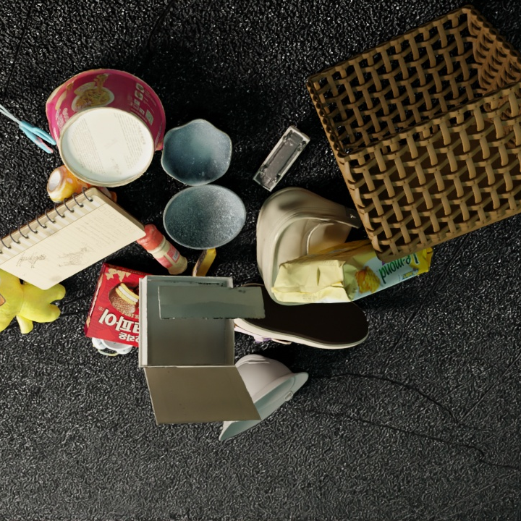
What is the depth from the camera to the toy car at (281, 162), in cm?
106.9
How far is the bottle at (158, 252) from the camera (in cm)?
117.8
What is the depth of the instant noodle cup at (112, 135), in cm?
98.9
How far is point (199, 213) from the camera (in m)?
1.083
